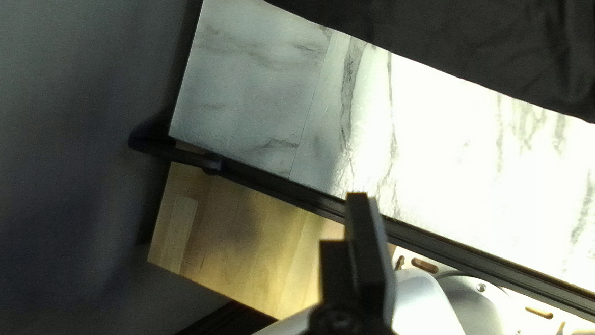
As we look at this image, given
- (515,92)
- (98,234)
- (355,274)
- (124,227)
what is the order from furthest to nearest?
1. (124,227)
2. (98,234)
3. (515,92)
4. (355,274)

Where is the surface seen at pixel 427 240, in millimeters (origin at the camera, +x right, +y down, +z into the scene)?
(133, 75, 559)

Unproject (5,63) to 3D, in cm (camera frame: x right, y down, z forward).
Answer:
(-23.7, -8.4, 45.8)

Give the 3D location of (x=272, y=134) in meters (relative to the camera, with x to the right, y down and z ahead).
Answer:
(-0.027, -0.036, 0.614)

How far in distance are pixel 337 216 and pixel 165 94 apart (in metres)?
0.251

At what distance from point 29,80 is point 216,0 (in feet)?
0.750

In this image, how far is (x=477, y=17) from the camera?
0.539 meters

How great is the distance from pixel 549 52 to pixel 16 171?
49.9 centimetres

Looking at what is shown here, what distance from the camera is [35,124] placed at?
50.5 centimetres

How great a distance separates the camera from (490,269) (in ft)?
1.797

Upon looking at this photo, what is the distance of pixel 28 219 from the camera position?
0.532 meters

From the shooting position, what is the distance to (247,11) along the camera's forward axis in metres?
0.615

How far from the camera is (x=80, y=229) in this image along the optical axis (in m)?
0.608

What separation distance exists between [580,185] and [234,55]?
14.96 inches

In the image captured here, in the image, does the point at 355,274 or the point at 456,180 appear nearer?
the point at 355,274

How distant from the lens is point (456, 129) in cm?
55.2

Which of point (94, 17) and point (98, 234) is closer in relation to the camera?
point (94, 17)

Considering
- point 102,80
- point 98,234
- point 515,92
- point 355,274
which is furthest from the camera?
point 98,234

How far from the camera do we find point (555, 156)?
524 millimetres

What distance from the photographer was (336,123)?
59.0 cm

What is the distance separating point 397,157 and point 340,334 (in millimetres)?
487

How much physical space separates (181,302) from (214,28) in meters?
0.476

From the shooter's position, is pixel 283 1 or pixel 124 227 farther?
pixel 124 227
